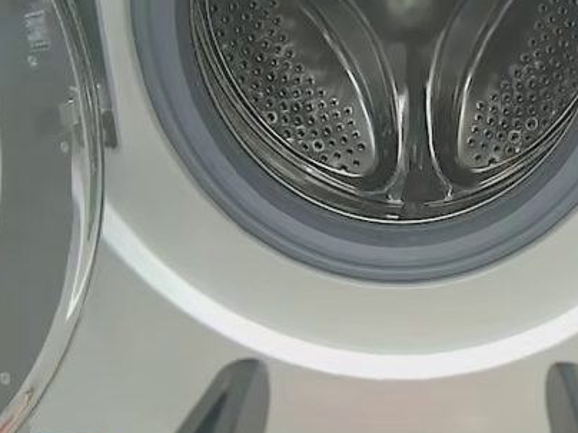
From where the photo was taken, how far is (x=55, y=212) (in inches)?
14.19

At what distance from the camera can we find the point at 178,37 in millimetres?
504

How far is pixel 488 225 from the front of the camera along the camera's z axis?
50.4 centimetres

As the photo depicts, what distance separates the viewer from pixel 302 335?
1.853 ft

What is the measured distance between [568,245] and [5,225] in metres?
0.365

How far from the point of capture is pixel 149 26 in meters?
0.504

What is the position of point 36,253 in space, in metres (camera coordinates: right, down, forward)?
(-0.116, 0.019, 0.358)

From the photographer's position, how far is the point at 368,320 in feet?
1.806

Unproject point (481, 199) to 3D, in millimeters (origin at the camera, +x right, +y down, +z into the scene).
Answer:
(145, -14, 518)

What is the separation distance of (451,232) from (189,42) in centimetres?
22.4

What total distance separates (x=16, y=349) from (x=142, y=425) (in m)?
0.298

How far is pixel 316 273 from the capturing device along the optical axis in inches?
21.45

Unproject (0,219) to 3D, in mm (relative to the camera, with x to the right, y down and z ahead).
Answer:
(-131, 3, 357)

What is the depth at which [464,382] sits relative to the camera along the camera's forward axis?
53.5 cm

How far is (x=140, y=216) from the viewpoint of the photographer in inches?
21.95
